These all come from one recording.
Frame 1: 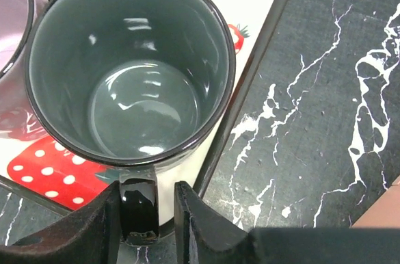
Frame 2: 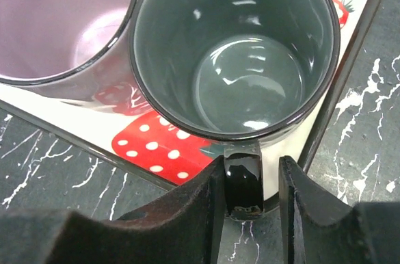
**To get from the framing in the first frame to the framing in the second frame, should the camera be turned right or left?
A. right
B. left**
B

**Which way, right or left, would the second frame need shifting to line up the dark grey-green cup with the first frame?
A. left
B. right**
A

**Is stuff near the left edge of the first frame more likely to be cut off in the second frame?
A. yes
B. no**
B

